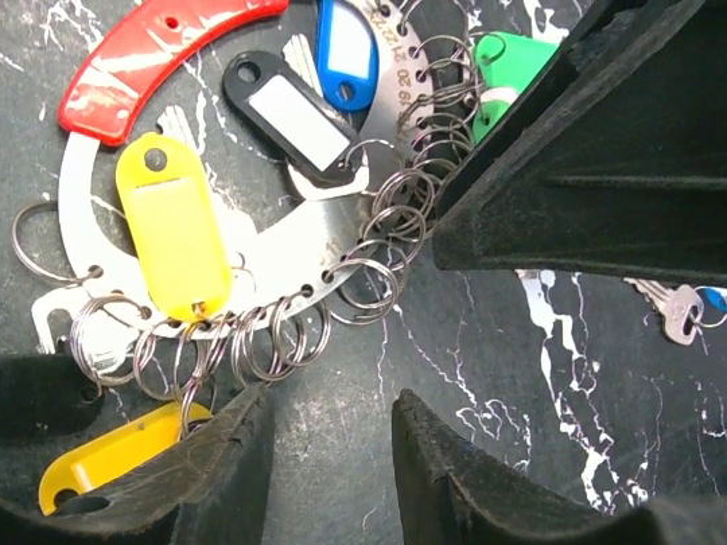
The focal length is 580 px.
which way from the jaws is the small silver key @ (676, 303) in the image, right or left?

right

Ignoring left and right, is the yellow tag @ (162, 178) up or down from the small silver key in the picture?

up

Using the small silver key as the anchor, say whether the blue tag @ (348, 46) is right or left of it in the image.

left

To end up at the yellow tag @ (162, 178), should the blue tag @ (348, 46) be nudged left or right?

left

Is the yellow tag @ (162, 178) farther from or closer to the camera than the small silver key? State which.

closer

Which way, up or down in the image, would the blue tag @ (348, 46) have to slide to end up at the yellow tag @ (162, 178)?

down

